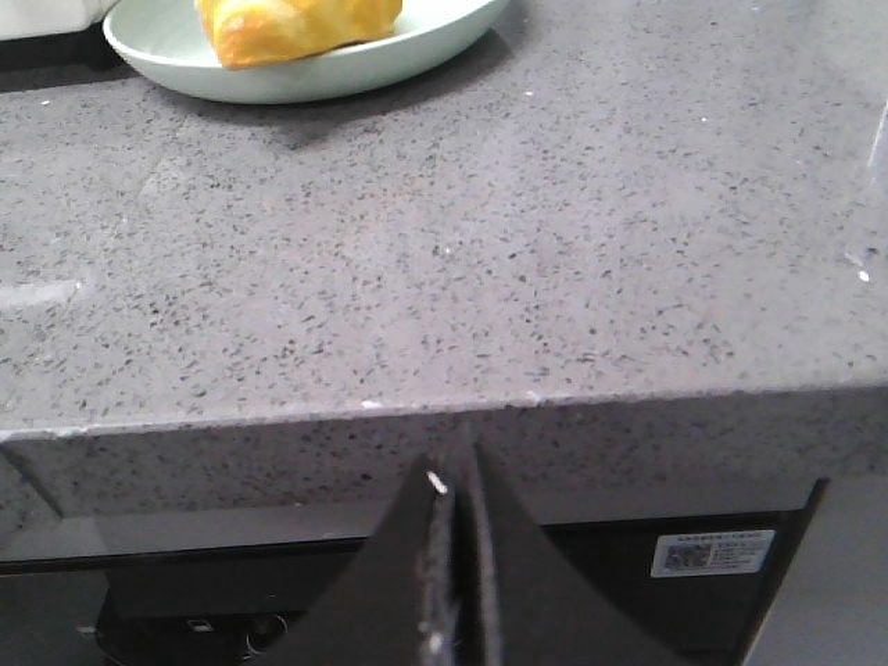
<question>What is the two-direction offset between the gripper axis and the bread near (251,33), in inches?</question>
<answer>Left 2.6 inches; up 3.1 inches</answer>
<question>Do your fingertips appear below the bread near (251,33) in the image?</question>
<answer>Yes</answer>
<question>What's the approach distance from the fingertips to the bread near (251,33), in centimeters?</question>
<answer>15.0 centimeters</answer>
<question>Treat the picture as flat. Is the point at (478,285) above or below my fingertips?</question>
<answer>Above</answer>
